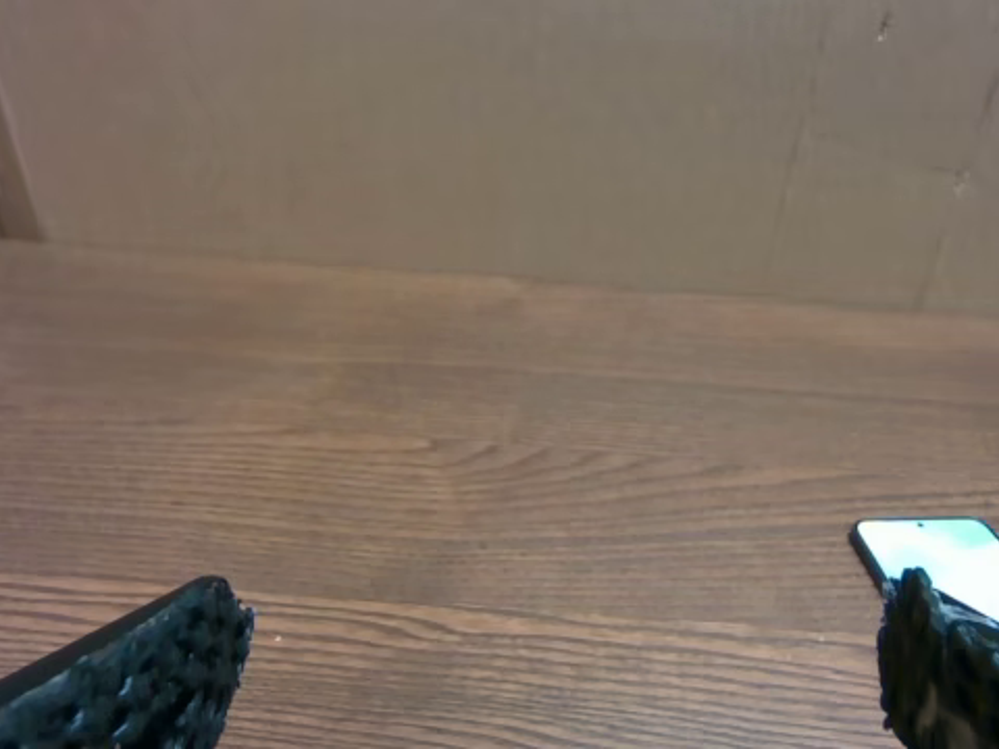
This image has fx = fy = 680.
Q1. what depth is the phone at
A: 1414 mm
B: 691 mm
C: 338 mm
D: 2891 mm
A1. C

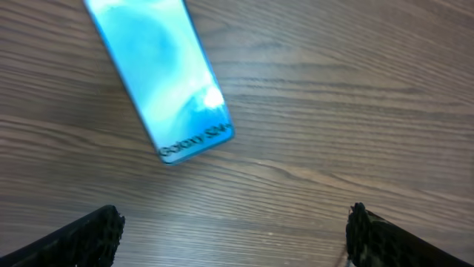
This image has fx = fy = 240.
Q2. what depth is the phone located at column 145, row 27 at
A: 198 mm
B: 112 mm
C: 63 mm
D: 352 mm
A2. A

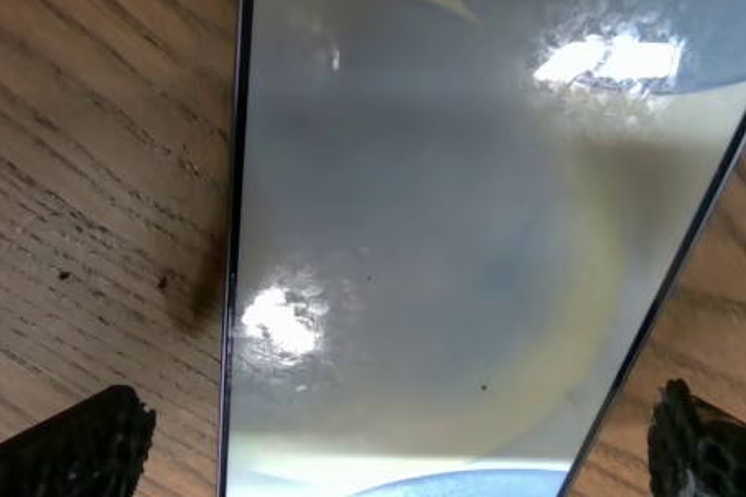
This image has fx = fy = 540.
Q3. what depth is the phone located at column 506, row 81 at
A: 26 mm
B: 45 mm
C: 15 mm
D: 79 mm
A3. D

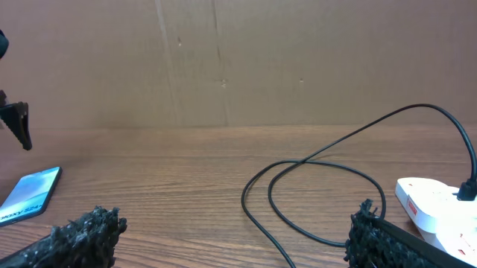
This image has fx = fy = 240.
Q4. what depth is the connector located at column 467, row 190 at
A: 821 mm
B: 458 mm
C: 256 mm
A4. C

